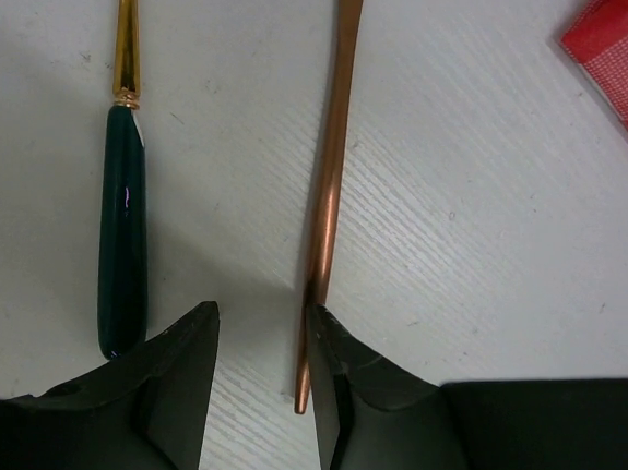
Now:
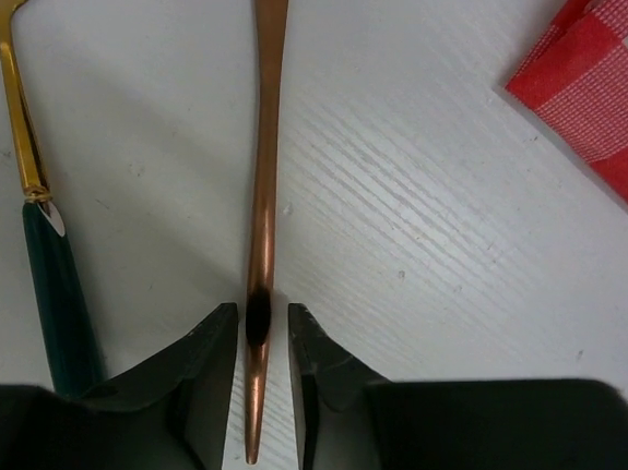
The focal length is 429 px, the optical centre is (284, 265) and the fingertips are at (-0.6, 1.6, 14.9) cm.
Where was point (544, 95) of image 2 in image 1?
[597, 48]
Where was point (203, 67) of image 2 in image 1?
out of view
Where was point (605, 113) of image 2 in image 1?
out of view
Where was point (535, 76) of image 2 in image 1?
[591, 30]
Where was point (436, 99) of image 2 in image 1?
[496, 47]
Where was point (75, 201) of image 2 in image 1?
[156, 113]
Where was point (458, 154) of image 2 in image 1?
[510, 102]
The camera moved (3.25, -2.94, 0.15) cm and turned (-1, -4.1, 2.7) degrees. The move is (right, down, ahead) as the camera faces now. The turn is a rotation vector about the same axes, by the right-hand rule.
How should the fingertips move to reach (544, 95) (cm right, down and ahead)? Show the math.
In image 1: (597, 48)
Lens distortion: small
Without the rotation = (597, 48) rotated by (1, 4.1, -2.7) degrees = (638, 9)
Parallax in x = 638 - 544 = 94 px
Pixels from centre = 638 - 284 = 354 px
Depth = (focal length · move right - pixels from centre · move ahead) / parallax = (429 · 3.25 - 354 · 0.15) / 94 = (1394.25 - 53.1) / 94 = 1341.15 / 94 = 14.3 cm
Right of the camera ≈ 8.8 cm
Down from the camera ≈ -5.8 cm
Offset = (right, down, depth) - fingertips = (8.8, -5.8, 14.3) - (-0.6, 1.6, 14.9) = (9.4, -7.4, -0.6) cm
Between the fingers? no
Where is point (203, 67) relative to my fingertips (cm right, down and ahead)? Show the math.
In image 1: out of view, so can't triangulate
Estimated depth ≈ 13.4 cm
Right of the camera = (x - centre x) · depth / focal length = (203 - 284) · 13.4 / 429 = -2.5 cm
Down from the camera = (y - centre y) · depth / focal length = (67 - 265) · 13.4 / 429 = -6.2 cm
Offset = (right, down, depth) - fingertips = (-2.5, -6.2, 13.4) - (-0.6, 1.6, 14.9) = (-1.9, -7.8, -1.5) cm
Between the fingers? no
